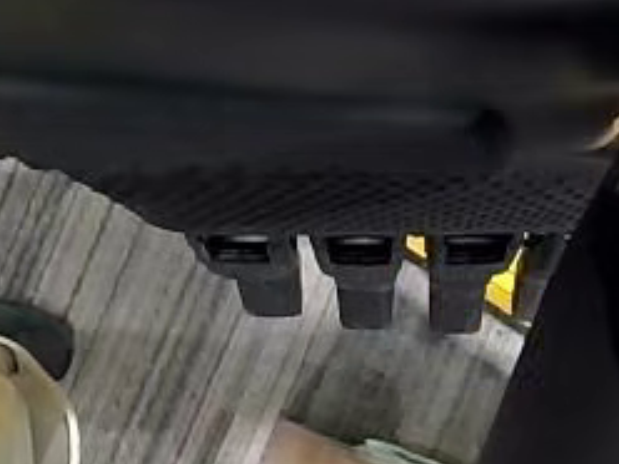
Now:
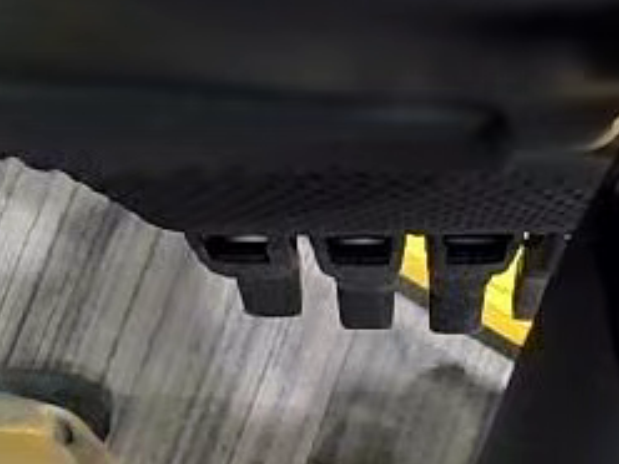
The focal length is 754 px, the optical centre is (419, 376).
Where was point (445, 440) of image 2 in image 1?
[426, 399]
